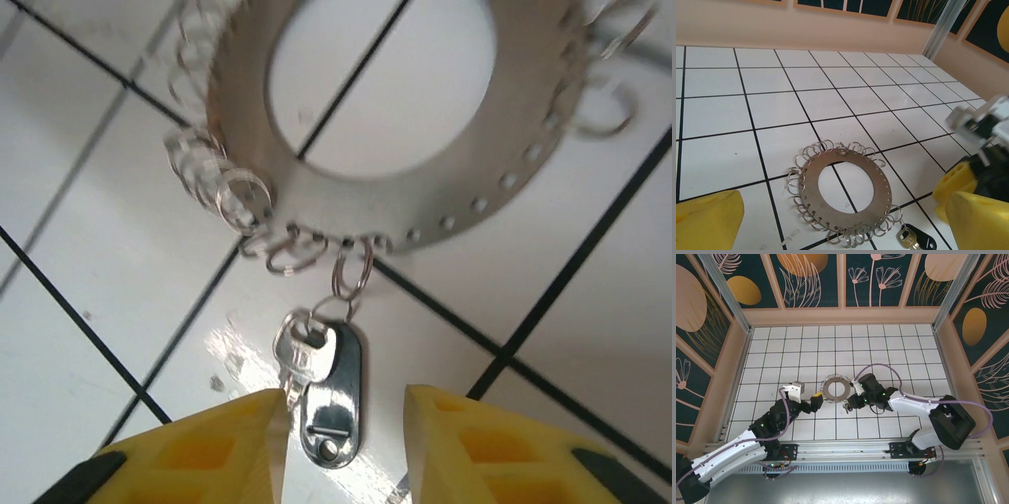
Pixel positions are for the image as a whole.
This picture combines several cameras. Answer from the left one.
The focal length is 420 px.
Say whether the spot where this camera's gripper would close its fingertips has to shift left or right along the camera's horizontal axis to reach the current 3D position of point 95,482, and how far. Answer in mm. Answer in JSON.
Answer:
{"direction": "left", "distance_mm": 36}

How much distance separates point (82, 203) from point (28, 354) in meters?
0.076

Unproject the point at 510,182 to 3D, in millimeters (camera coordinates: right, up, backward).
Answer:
(56, 24, -133)

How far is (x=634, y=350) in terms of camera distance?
116mm

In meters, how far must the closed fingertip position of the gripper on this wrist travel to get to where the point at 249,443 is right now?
0.031

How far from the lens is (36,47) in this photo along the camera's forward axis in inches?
8.71

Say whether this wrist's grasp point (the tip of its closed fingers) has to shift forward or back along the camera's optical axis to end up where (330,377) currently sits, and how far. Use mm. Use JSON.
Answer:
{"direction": "forward", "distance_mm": 50}

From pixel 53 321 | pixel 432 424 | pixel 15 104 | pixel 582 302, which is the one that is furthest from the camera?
pixel 15 104

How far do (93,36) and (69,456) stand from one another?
20.1 cm

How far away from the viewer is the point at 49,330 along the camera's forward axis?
191mm

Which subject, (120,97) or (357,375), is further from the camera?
(120,97)

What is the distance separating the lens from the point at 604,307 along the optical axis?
12.0cm

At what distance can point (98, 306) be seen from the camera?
0.183 metres

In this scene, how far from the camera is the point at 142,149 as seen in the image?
187 millimetres

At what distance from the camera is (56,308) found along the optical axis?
192mm

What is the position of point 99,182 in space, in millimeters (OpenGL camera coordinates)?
(-111, 35, -193)

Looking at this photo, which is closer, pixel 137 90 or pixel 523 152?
pixel 523 152

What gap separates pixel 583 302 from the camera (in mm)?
122

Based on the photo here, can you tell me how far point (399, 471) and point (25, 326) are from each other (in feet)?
0.608

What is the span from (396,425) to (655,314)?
0.083 meters

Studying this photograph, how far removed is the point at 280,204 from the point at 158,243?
0.195ft

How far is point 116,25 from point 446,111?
0.172 metres

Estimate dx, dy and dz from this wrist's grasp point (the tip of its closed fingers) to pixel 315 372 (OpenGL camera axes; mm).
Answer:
(-9, -7, -53)

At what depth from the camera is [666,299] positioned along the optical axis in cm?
11.5

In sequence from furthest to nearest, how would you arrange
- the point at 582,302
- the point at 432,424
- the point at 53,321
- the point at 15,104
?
the point at 15,104 > the point at 53,321 > the point at 582,302 > the point at 432,424

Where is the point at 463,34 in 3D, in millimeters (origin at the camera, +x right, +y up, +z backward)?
(45, 78, -144)

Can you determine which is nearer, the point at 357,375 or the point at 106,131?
the point at 357,375
